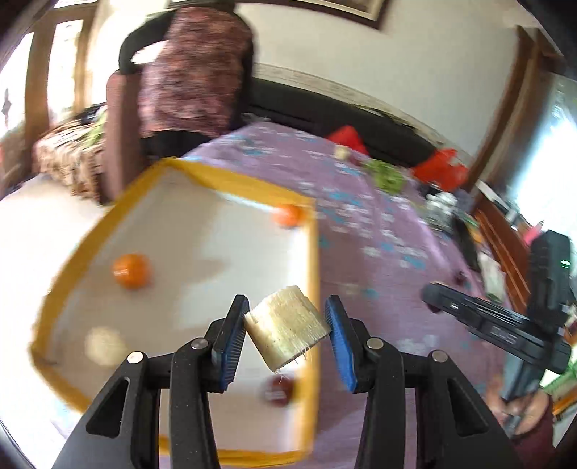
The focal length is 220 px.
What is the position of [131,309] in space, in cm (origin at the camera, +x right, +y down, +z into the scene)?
(-14.3, 6.6, 15.7)

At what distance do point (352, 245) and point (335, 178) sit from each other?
0.221 meters

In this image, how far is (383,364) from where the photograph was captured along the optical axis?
2.45 inches

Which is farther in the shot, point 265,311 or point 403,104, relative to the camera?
point 403,104

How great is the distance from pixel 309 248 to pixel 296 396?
0.502 ft

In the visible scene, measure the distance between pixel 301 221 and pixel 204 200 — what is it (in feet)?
0.459

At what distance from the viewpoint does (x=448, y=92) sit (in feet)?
3.809

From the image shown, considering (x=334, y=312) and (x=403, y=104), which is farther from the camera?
(x=403, y=104)

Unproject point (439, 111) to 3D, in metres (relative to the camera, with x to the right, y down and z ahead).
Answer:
(1.227, -1.015, 1.296)

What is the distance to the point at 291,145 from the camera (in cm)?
58.4

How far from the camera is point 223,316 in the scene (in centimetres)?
19.0

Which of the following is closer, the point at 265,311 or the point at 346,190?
the point at 265,311

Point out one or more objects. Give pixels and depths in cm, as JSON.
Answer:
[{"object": "dark red fruit", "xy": [278, 390], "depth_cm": 13.6}, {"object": "yellow-rimmed white tray", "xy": [312, 274], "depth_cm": 21.5}]

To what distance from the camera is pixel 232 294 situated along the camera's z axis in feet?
0.691

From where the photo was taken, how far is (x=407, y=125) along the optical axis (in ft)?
4.730

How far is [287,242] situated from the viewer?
0.290 metres

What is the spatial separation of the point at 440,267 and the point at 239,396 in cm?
41.6

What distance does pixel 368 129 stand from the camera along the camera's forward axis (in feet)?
4.509
